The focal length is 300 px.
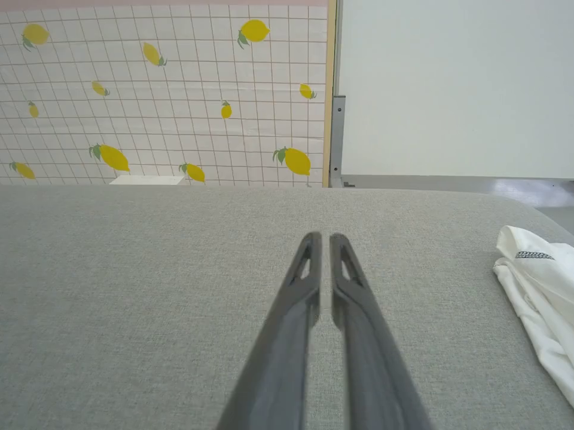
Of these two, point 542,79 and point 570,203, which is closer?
point 542,79

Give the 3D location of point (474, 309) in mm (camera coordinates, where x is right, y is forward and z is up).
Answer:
(153, 226, -78)

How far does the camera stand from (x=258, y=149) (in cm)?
92.5

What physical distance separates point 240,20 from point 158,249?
690 millimetres

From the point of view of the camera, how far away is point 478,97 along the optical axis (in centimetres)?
92.1

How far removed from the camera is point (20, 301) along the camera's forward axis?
25.0 cm

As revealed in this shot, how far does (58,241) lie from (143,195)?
0.12 m

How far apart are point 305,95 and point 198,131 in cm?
34.3

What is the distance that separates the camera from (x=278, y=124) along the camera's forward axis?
876 millimetres

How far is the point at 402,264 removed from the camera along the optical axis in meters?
0.27

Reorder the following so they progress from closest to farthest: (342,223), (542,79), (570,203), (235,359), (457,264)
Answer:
(235,359), (457,264), (342,223), (542,79), (570,203)

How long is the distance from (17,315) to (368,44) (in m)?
0.99

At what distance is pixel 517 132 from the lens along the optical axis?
96.8 cm

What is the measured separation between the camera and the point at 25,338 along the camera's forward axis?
21.9 centimetres

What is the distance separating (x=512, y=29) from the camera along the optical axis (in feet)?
2.64

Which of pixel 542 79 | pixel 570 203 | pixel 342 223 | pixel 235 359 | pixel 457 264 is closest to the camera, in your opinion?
pixel 235 359

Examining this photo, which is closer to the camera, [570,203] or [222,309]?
[222,309]

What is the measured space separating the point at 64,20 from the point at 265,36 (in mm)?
525

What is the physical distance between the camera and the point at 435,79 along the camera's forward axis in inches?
35.72

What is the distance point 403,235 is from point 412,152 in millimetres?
852

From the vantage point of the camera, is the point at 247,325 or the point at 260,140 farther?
the point at 260,140

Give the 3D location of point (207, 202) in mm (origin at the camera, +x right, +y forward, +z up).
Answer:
(-101, 388, 16)

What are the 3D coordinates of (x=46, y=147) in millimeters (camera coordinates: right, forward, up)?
(-776, 992, 219)
